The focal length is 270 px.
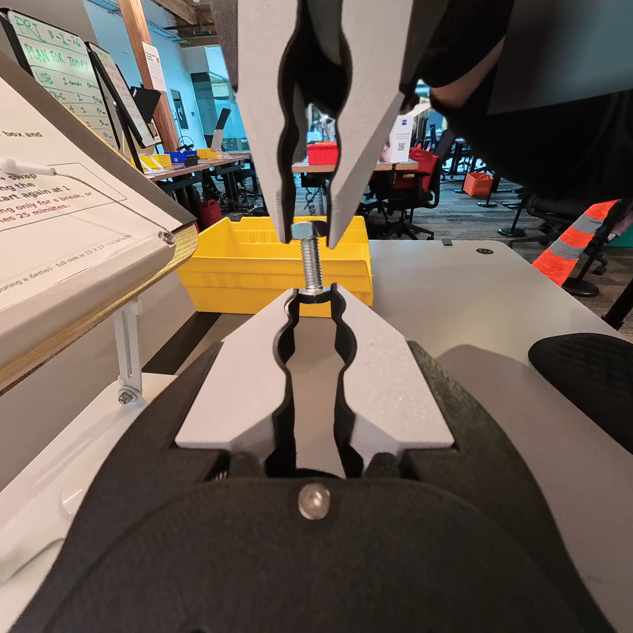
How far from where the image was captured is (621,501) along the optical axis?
0.200 metres

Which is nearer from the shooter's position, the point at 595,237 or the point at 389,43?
the point at 389,43

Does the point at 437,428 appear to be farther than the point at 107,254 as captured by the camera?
No

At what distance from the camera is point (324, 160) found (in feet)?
5.247

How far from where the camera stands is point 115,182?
21.6 centimetres

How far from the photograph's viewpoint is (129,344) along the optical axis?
0.772 ft

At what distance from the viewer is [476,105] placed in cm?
21.1

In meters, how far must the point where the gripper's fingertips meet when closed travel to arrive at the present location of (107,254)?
0.136

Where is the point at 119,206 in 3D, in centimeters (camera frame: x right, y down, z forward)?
(-15.0, -8.3, 20.2)

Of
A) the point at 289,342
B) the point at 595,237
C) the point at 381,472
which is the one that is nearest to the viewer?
the point at 381,472

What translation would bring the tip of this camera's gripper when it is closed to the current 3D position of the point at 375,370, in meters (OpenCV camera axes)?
(0.018, 0.032, -0.069)

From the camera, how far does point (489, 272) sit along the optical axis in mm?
523

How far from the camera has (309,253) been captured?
0.429ft

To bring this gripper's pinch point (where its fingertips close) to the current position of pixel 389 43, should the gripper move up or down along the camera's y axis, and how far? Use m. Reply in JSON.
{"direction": "up", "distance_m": 0.085}

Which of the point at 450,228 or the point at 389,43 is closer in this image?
the point at 389,43

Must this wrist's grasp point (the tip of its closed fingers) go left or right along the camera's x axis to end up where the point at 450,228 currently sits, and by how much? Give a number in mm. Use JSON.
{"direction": "right", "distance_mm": 1526}

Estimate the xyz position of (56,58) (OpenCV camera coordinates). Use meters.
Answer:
(-0.775, -0.768, 0.792)

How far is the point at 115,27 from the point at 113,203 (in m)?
7.785

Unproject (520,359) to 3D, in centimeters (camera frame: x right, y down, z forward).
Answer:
(25.1, 5.3, 32.7)

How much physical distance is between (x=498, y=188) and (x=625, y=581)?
598.8 centimetres

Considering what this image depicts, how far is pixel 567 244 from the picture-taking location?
1238 mm

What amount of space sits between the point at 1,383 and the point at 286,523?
14.9cm

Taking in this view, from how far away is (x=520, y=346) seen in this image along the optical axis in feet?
1.132

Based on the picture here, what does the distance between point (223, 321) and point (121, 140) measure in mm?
1496

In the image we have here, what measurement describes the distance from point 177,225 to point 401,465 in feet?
0.808

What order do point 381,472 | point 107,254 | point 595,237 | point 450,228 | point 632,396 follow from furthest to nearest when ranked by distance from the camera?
point 450,228
point 595,237
point 632,396
point 107,254
point 381,472

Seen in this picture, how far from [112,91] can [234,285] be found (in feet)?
3.875
